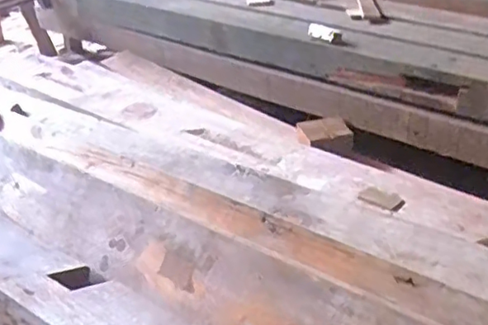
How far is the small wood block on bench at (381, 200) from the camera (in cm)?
95.0
